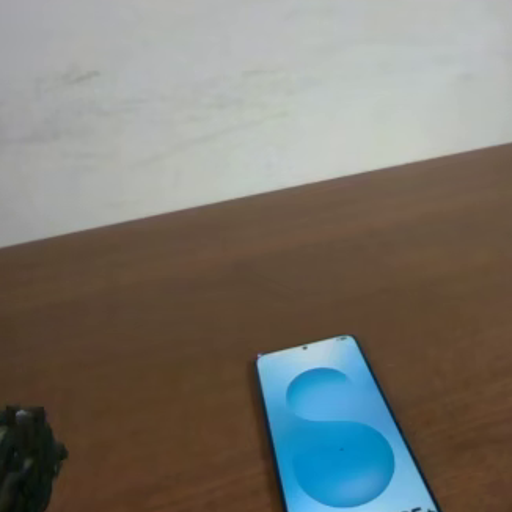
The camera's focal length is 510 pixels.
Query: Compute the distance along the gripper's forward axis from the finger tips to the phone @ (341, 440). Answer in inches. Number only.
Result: 5.8
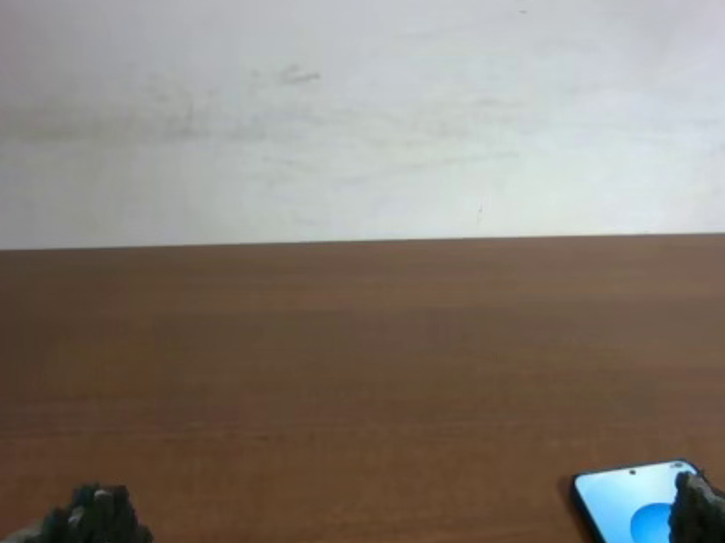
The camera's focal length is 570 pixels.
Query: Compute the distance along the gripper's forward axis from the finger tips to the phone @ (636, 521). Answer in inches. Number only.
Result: 5.7
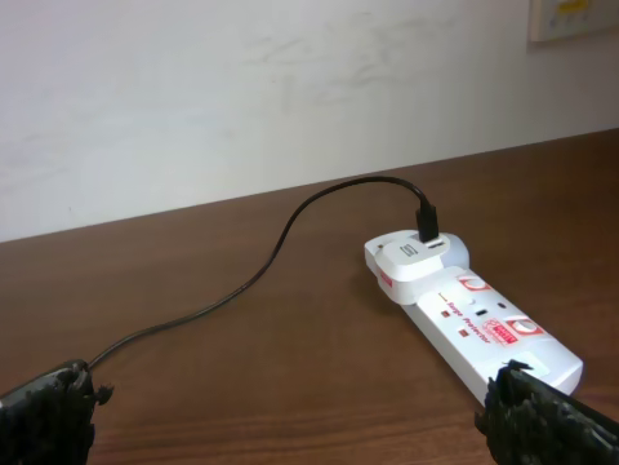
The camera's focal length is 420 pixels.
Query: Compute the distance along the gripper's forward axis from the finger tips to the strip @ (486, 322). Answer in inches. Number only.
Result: 6.7
